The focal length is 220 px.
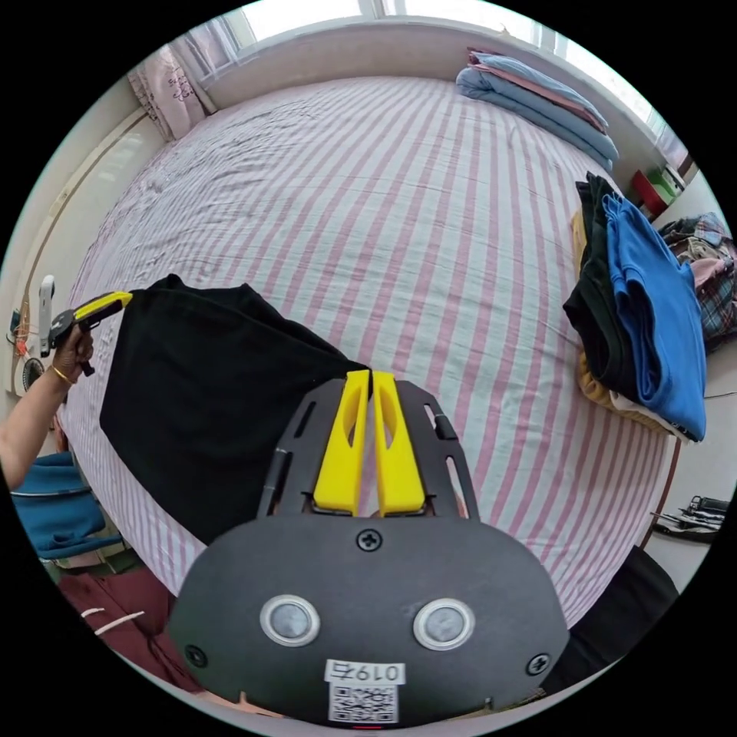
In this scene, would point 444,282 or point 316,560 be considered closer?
point 316,560

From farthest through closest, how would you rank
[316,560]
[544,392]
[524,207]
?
[524,207], [544,392], [316,560]

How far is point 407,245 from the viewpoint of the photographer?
241mm

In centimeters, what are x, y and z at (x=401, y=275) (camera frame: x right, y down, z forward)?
(3.5, -11.7, 23.7)

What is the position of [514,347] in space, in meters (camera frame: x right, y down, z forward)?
(0.164, -0.032, 0.214)

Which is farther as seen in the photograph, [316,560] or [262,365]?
[262,365]

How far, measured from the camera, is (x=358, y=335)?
0.235 metres

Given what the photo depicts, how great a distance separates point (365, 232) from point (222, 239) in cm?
25.5

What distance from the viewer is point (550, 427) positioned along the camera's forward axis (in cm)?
19.9

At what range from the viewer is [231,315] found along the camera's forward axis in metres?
0.240

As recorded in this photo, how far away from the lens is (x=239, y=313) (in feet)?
0.773

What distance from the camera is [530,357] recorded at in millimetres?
211

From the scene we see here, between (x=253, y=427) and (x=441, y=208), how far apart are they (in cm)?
38.0

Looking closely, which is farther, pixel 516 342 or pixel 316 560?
pixel 516 342

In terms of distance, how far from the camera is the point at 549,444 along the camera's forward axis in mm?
196

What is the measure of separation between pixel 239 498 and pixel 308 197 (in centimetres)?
44.3

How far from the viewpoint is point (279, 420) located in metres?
0.218

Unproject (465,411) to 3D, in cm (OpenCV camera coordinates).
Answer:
(9.9, 3.8, 21.3)

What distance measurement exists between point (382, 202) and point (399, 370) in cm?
24.7

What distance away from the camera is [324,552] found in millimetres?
42

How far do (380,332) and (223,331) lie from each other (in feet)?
0.666

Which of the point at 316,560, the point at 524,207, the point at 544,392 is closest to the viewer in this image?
the point at 316,560

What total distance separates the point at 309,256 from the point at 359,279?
80mm
